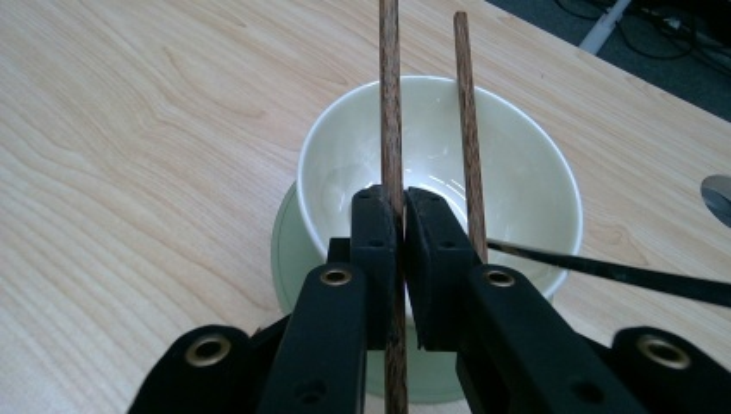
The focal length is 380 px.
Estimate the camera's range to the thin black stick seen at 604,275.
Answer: I'd estimate 133 mm.
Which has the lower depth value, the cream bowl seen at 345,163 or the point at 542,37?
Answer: That's the cream bowl seen at 345,163.
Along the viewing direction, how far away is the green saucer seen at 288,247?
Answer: That's 205 mm.
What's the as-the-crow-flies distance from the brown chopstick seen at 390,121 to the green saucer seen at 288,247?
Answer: Estimated: 111 mm.
